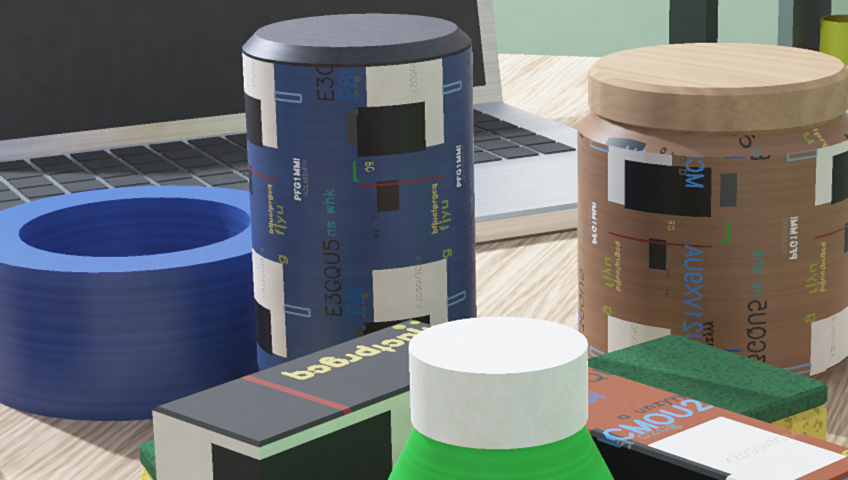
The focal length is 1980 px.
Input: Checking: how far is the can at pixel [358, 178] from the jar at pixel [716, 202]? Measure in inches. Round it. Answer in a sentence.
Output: The can at pixel [358, 178] and the jar at pixel [716, 202] sit about 5 inches from each other.
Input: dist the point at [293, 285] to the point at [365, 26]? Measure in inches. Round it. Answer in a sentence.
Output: The point at [365, 26] lies at a distance from the point at [293, 285] of about 3 inches.
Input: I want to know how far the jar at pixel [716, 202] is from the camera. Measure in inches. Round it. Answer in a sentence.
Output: The jar at pixel [716, 202] has a depth from the camera of 24 inches.
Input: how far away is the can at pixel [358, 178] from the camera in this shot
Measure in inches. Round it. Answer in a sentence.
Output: Seen from the camera, the can at pixel [358, 178] lies at a depth of 22 inches.
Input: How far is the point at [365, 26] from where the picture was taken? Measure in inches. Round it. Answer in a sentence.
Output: Measured from the camera, the point at [365, 26] is 23 inches away.
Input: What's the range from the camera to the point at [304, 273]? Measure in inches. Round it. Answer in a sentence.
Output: The distance from the camera to the point at [304, 273] is 22 inches.
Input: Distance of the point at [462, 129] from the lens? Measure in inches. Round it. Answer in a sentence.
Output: The z-distance from the camera to the point at [462, 129] is 22 inches.
